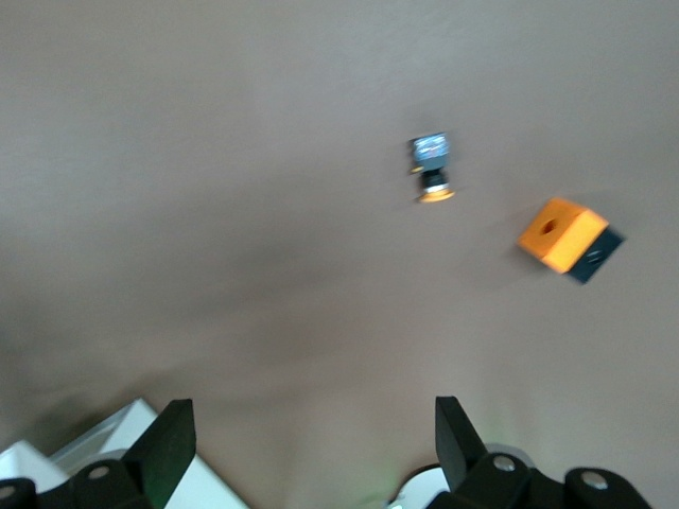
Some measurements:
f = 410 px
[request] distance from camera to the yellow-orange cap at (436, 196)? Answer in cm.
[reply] 49.3 centimetres, roughly.
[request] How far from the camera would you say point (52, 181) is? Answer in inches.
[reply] I'd say 20.0 inches.
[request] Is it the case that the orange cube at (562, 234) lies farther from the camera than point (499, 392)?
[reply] no
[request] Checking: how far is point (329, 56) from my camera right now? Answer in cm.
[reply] Its depth is about 46.6 centimetres.
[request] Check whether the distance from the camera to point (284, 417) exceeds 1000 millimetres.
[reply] no
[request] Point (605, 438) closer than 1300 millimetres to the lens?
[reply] yes
